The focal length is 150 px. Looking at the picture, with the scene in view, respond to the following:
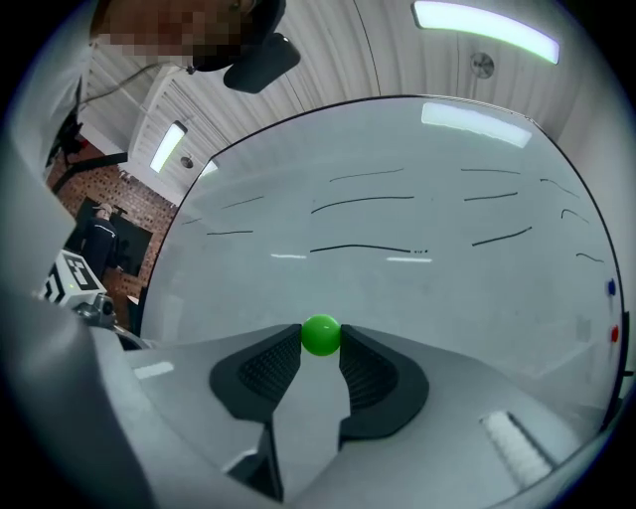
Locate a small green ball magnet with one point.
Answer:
[320,336]

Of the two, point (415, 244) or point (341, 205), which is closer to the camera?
point (415, 244)

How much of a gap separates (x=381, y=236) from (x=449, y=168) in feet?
0.444

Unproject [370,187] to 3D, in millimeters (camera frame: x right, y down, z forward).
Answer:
(57, -72, 157)

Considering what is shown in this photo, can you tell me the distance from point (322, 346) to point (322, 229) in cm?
10.8

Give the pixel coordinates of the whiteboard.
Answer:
[428,287]

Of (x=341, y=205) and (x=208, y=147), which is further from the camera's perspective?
(x=208, y=147)

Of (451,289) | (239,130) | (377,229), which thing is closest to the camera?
(451,289)

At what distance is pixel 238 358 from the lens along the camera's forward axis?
0.058 m

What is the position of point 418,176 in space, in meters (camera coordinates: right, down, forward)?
(0.114, -0.086, 0.144)

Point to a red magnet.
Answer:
(613,336)

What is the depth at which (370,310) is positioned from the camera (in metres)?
0.110

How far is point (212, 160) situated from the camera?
0.462 metres

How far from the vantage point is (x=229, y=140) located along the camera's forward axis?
4.726 feet

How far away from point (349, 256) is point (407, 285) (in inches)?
2.17

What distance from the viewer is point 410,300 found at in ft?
0.338

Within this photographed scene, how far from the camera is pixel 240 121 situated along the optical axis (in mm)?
1238

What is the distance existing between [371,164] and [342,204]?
2.91 inches

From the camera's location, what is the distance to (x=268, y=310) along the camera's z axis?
0.446 feet

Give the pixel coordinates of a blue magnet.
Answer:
[610,287]

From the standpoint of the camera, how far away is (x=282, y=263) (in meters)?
0.153
